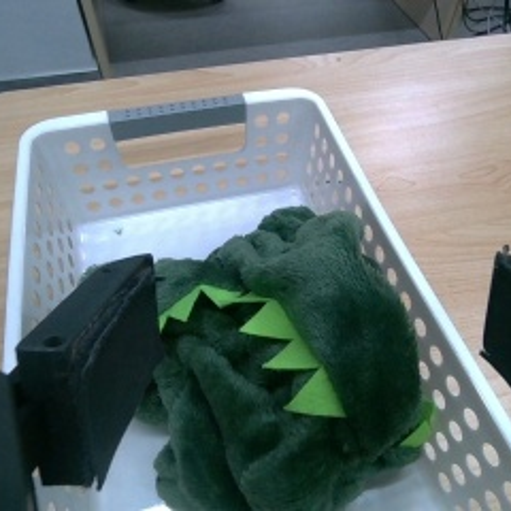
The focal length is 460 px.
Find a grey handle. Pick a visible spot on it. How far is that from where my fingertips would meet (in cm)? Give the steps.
Where the fingertips would meet: pixel (314, 286), depth ≈ 11.4 cm
Grey handle: pixel (196, 113), depth ≈ 27.0 cm
Forward = object depth − fingertip depth = 27.0 − 11.4 = 15.6 cm
Right of the fingertips ≈ -5.5 cm
Down from the fingertips ≈ -9.1 cm
Straight-line distance = √(forward² + right² + down²) = √(15.6² + (-5.5)² + (-9.1)²) = 18.9 cm
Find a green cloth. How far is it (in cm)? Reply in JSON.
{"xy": [250, 456], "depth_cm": 15.5}
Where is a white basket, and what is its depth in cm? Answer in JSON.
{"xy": [103, 209], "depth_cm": 29.9}
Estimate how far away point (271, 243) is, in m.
0.216
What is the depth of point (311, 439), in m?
0.140
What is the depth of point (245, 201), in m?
0.322
